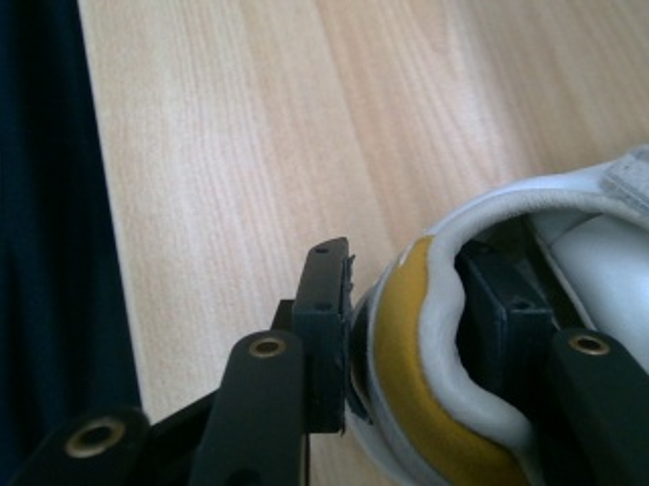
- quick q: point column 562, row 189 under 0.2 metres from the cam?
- Yep
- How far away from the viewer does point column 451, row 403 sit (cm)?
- 7 centimetres
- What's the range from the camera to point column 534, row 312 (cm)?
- 7 centimetres
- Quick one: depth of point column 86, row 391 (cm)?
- 20 centimetres
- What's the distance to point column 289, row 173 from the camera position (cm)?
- 15 centimetres
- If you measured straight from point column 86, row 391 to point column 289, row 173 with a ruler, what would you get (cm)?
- 14 centimetres
